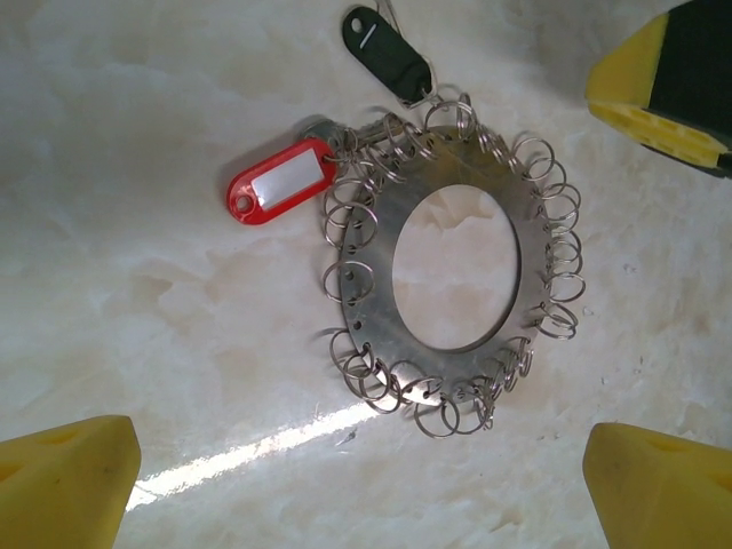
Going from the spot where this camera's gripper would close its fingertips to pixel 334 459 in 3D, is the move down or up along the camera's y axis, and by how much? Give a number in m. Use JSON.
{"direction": "down", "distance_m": 0.049}

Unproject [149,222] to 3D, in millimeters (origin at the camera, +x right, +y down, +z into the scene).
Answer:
(-75, -20, 161)

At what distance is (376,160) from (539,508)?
0.780 feet

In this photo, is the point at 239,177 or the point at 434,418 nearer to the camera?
the point at 239,177

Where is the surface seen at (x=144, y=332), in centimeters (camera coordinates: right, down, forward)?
(-7.8, 2.0, 16.3)

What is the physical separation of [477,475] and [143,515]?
6.75 inches

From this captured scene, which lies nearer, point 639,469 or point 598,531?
point 639,469

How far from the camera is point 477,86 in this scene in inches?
9.04

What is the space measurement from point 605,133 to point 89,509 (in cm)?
32.0

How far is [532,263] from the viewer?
0.260 meters

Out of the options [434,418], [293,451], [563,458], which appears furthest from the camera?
[563,458]

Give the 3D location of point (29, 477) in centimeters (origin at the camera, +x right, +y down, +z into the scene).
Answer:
(-4.9, 3.0, 6.6)

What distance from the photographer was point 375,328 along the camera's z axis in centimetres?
21.1

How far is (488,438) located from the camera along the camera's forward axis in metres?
0.254

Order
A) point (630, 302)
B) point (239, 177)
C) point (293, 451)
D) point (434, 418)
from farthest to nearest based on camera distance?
point (630, 302) > point (434, 418) > point (293, 451) > point (239, 177)

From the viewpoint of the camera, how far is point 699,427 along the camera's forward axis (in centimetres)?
37.9

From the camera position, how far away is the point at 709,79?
0.161 m

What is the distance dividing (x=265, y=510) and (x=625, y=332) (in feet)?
0.866

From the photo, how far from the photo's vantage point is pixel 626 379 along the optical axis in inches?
12.51

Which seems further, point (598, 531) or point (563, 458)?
point (598, 531)

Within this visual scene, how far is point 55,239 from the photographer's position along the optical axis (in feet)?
0.483

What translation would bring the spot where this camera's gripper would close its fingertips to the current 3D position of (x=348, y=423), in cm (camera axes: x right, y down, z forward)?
(-0.5, 3.3, 11.4)

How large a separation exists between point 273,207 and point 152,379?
0.079 metres

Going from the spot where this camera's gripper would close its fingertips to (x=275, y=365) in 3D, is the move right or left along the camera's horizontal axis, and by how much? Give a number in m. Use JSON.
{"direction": "left", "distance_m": 0.036}

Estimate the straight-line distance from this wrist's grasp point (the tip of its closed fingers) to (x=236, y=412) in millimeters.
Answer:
103

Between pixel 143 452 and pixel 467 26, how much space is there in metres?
0.240

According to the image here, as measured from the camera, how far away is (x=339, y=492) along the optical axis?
0.208 meters
